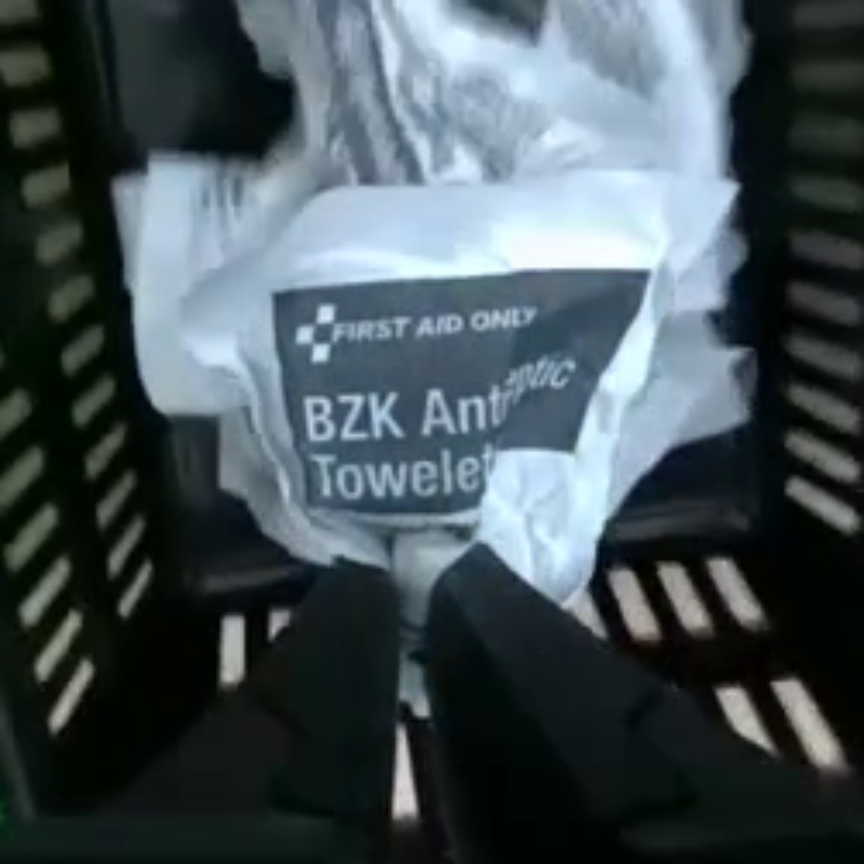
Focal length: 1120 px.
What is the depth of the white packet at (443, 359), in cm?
11.6
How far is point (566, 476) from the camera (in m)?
0.113
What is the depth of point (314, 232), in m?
0.110
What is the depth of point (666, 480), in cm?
15.5
